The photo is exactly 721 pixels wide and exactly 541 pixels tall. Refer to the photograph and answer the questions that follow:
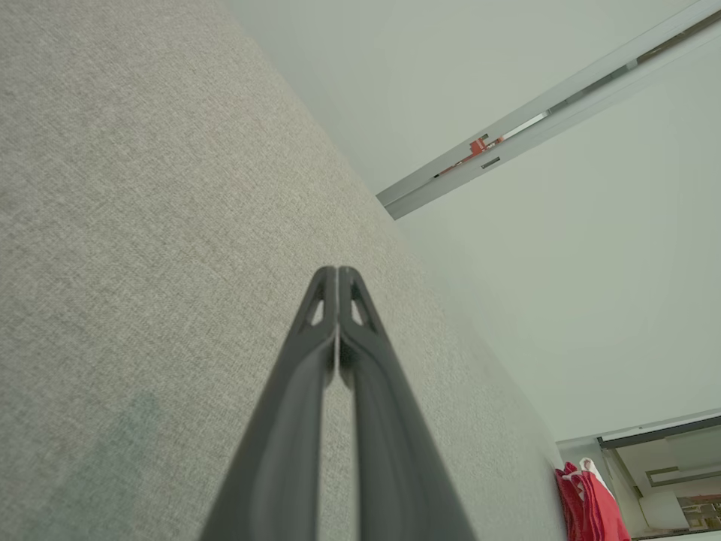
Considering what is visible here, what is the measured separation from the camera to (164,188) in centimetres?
18.5

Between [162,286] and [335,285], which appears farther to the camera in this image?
[162,286]

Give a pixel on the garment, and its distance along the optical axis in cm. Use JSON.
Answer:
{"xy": [589, 507], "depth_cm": 50.2}

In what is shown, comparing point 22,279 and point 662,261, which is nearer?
point 22,279

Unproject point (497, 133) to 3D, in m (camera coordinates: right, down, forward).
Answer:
(0.255, -0.256, 0.691)

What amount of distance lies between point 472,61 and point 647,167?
1.257 ft

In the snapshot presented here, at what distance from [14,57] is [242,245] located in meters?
0.14

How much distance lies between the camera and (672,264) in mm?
812

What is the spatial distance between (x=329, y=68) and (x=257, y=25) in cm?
14.8

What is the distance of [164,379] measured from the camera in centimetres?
15.1

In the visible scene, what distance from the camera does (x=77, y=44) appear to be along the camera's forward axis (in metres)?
0.17

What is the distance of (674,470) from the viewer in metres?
3.87

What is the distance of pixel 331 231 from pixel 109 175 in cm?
17.6

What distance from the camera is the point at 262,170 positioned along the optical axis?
10.27 inches

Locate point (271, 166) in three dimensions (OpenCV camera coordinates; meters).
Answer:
(-0.068, -0.080, 0.273)

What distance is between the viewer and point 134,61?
202 mm

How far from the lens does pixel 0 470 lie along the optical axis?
0.332ft
